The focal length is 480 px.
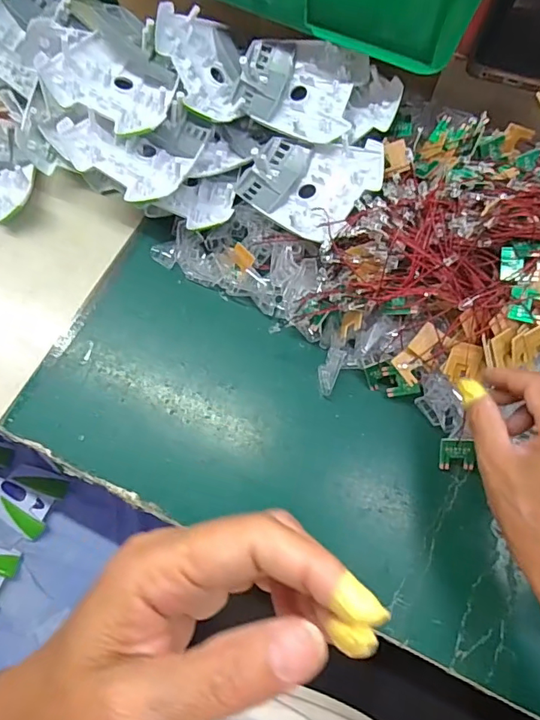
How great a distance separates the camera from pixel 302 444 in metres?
0.381

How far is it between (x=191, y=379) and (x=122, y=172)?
0.576ft

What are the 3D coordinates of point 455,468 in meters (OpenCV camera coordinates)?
(0.143, 0.084, 0.370)

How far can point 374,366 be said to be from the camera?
1.258 ft

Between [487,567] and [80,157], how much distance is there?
1.449 ft

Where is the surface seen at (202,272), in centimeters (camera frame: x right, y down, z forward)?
(-5.9, -7.7, 41.9)

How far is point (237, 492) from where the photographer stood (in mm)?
371

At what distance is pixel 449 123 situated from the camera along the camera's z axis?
41.3 cm

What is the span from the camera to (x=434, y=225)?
33.2 centimetres

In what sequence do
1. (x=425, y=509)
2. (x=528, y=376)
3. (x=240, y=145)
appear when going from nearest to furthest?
(x=528, y=376), (x=425, y=509), (x=240, y=145)

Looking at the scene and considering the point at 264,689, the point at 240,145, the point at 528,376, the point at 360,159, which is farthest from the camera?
the point at 240,145

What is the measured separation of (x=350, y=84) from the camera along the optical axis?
1.373ft

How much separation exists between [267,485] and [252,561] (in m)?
0.221

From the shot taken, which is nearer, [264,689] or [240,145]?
[264,689]

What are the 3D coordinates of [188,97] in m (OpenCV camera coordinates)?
(-0.069, -0.224, 0.412)

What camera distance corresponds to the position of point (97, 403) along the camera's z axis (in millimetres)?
391

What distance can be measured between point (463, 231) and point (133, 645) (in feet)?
1.037

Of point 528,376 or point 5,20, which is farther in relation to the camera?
point 5,20

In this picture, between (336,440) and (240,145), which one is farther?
(240,145)

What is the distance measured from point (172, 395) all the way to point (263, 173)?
20.6 centimetres

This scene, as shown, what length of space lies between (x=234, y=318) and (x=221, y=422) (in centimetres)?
9.2

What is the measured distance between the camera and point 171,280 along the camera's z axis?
1.408 feet

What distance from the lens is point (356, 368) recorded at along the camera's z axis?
1.277ft
